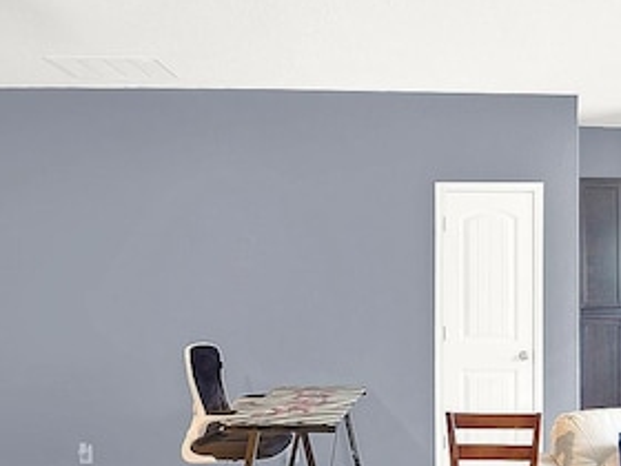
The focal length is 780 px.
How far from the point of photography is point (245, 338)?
5383 mm

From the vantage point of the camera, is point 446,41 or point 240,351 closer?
point 446,41

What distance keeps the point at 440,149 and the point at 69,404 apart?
119 inches

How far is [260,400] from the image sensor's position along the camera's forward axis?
458 centimetres

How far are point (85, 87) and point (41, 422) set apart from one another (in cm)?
225

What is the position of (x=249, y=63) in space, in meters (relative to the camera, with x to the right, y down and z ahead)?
(-0.33, -1.00, 4.91)

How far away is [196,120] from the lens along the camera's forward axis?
18.3 ft

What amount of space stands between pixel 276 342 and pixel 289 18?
2200mm

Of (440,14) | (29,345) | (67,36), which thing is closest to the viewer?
(440,14)

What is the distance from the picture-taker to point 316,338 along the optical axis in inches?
209

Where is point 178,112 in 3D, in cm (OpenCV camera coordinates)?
(-84, -80, 560)

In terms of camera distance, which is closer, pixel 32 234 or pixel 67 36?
pixel 67 36

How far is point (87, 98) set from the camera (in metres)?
5.70

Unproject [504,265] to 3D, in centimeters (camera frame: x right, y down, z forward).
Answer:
(132, 21, 515)

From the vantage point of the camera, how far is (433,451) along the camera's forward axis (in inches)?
201

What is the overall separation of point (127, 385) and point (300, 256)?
144 centimetres

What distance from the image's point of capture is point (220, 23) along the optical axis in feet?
13.9

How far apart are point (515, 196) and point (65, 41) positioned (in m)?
2.83

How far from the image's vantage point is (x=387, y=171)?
17.5 feet

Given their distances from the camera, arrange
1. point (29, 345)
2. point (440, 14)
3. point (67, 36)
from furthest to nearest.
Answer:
point (29, 345), point (67, 36), point (440, 14)

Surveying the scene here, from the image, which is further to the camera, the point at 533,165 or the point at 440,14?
the point at 533,165

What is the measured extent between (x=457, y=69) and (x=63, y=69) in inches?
95.6

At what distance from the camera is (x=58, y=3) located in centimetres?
411
